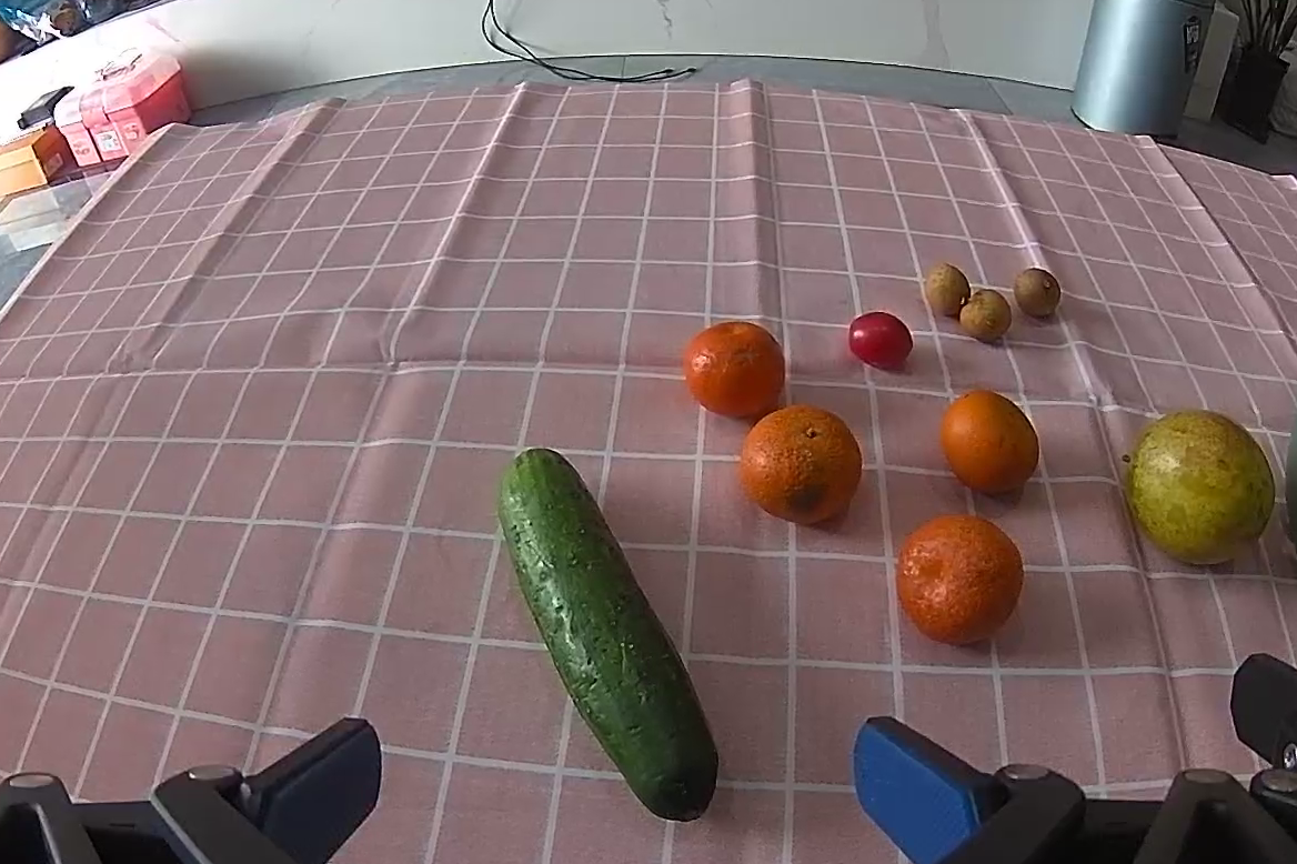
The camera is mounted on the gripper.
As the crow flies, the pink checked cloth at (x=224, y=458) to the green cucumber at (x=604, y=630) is 22.9 cm.
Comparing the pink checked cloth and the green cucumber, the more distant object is the pink checked cloth.
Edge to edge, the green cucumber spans 3.8 cm.
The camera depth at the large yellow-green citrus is 26.9 cm.
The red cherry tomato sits 36.8 cm from the camera.
